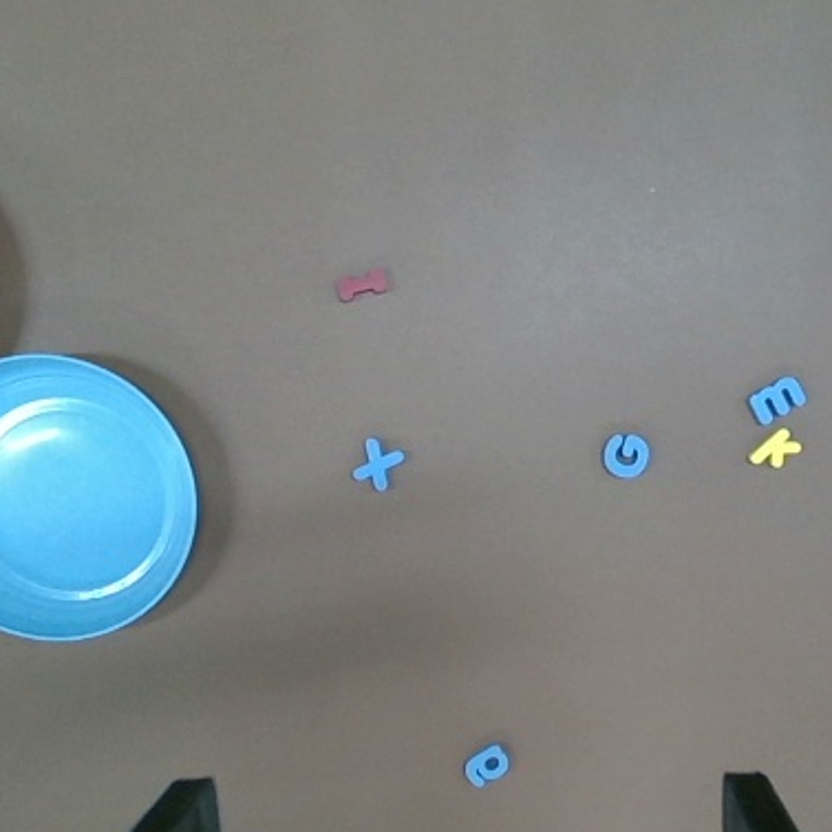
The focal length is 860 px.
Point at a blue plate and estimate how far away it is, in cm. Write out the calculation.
Pixel: (47, 486)
Opposite edges: (47, 356), (47, 638)
Apparent span = 638 - 356 = 282 px
True span ≈ 19.5 cm
Depth = focal length × true span / apparent span = 860 × 19.5 / 282 = 59.5 cm
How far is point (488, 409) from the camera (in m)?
0.60
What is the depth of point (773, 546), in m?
0.63
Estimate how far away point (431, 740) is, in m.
0.64
